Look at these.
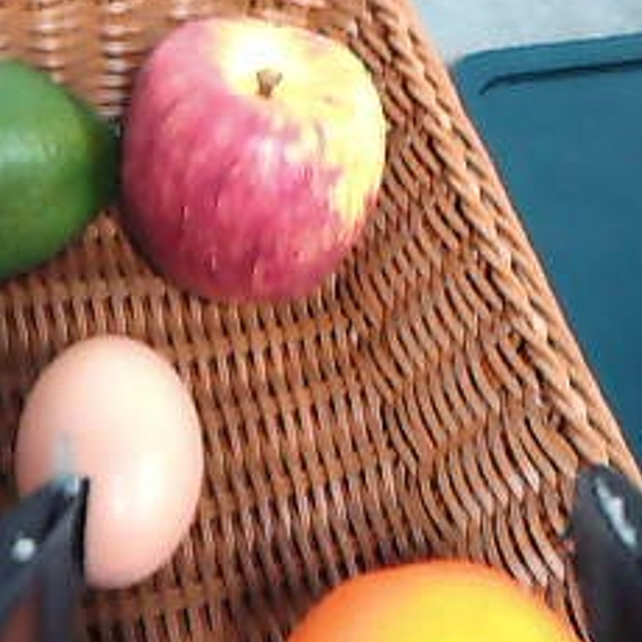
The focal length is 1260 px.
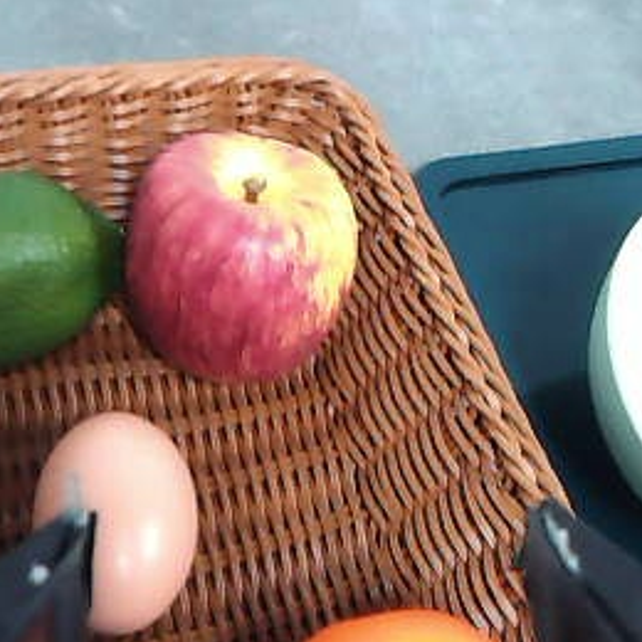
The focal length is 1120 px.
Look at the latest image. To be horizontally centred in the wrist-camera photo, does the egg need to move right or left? right
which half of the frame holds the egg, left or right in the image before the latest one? left
